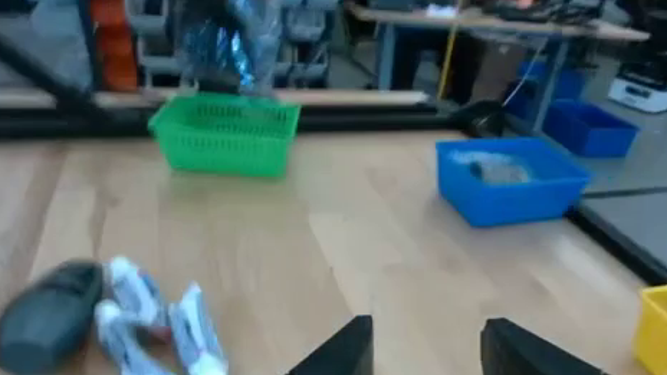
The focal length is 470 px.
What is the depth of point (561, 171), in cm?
54.1
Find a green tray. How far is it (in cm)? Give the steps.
Location: (194, 131)
Opposite edges: (149, 126), (292, 141)
Size in pixels = √((292 - 149)² + (141 - 126)²) = 144 px
True size ≈ 14.5 cm
Distance from the camera = focal length · true size / size in pixels = 470 · 14.5 / 144 = 47.3 cm
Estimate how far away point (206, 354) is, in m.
0.296
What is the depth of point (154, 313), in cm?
31.5
